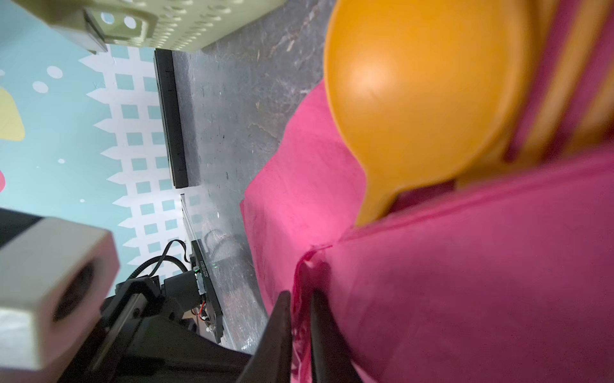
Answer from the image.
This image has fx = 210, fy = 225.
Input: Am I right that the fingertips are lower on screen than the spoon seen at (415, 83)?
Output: Yes
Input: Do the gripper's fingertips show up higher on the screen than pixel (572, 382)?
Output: Yes
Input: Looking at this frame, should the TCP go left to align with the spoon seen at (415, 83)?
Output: No
